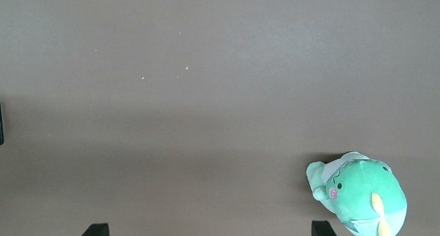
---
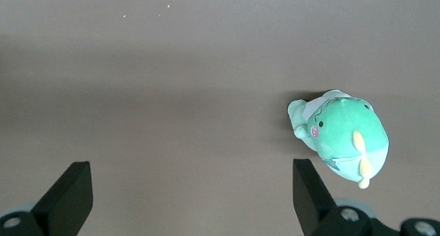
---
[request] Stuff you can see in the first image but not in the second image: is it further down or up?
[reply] Up.
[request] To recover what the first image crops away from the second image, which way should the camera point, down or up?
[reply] Down.
